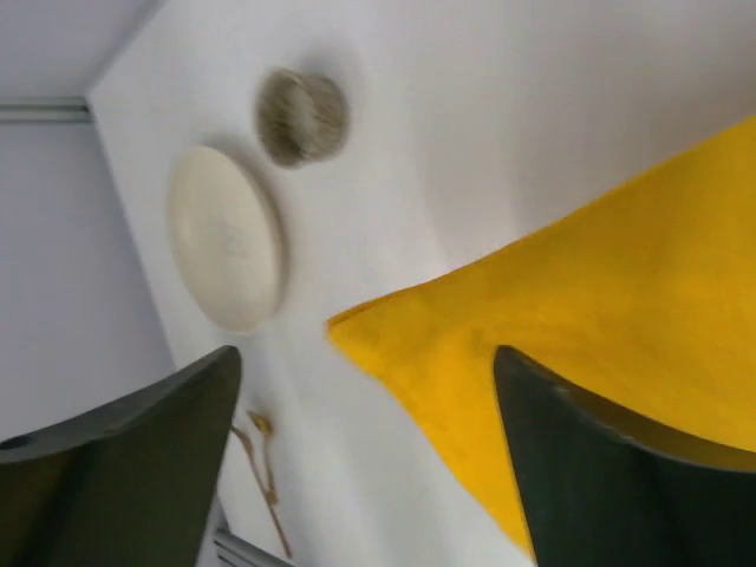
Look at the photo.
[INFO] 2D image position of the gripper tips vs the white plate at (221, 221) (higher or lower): lower
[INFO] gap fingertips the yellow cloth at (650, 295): 17.7 cm
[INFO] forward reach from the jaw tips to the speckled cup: 27.8 cm
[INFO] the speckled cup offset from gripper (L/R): left: 6.0 cm
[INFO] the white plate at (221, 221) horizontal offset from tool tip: left: 17.1 cm
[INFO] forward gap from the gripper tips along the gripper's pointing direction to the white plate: 31.1 cm
